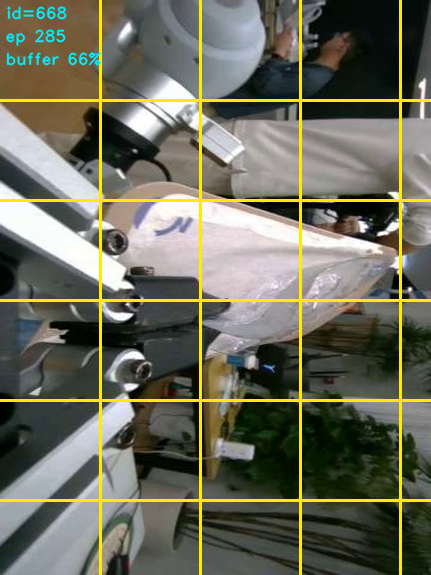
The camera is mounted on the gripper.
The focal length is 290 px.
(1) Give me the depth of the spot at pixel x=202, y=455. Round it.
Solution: 5 ft
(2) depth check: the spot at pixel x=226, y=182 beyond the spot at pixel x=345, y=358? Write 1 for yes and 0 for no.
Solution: 0
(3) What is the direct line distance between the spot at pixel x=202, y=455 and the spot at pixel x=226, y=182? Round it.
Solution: 5 ft
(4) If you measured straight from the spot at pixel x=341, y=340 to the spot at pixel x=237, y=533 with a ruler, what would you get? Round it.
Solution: 7 ft
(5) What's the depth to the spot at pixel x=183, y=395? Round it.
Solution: 10 ft
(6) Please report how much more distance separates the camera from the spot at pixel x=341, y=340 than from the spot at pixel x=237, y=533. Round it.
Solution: 5 ft
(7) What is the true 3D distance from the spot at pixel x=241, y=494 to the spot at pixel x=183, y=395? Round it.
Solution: 3 ft
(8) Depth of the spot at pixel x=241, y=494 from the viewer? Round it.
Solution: 8 ft
